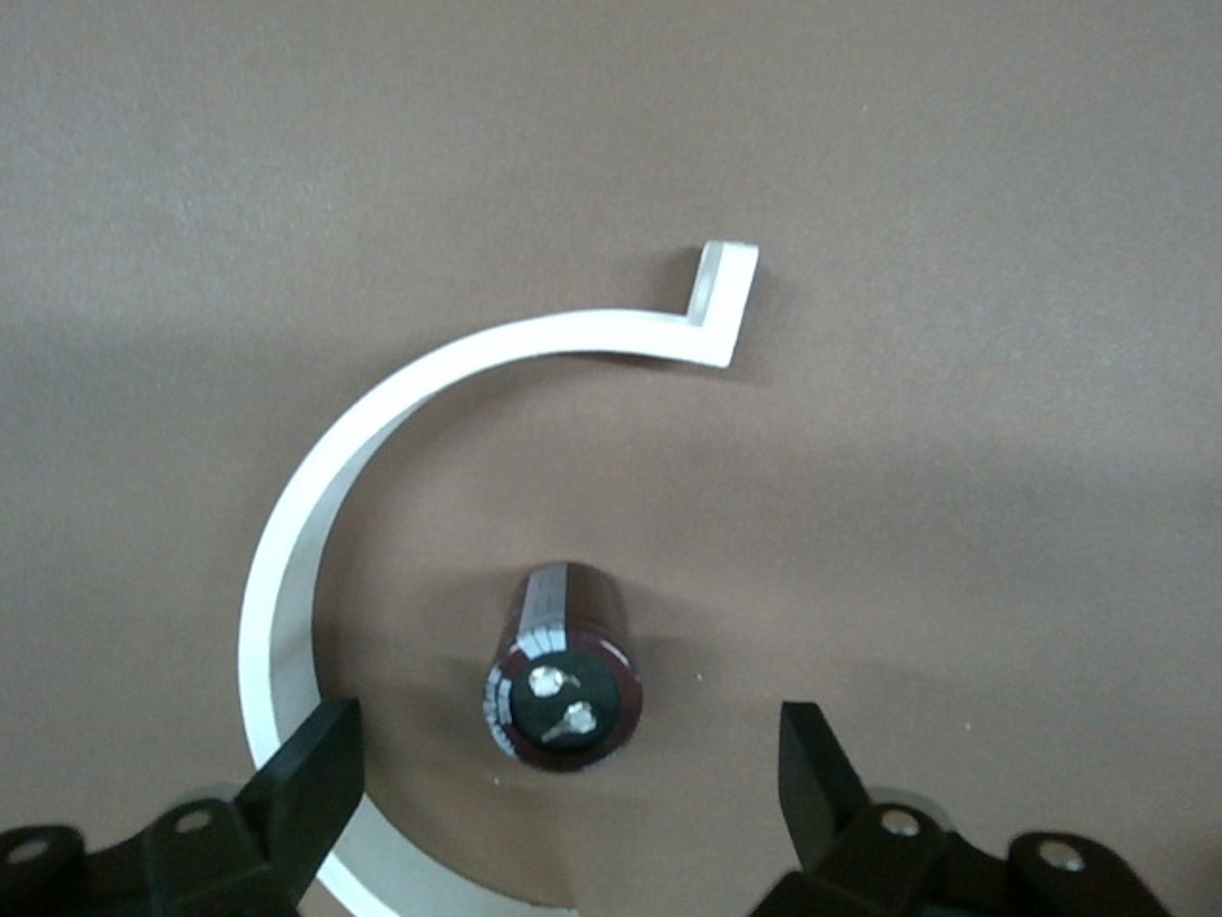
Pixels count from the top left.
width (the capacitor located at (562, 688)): 2.8 centimetres.
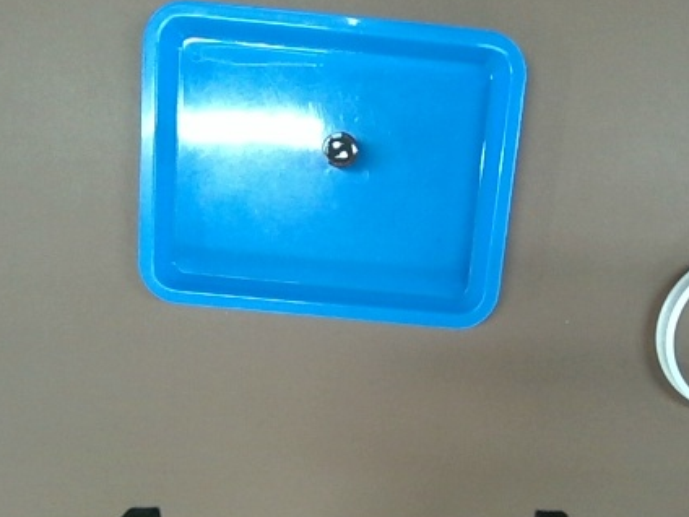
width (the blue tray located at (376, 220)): 33.3 centimetres.
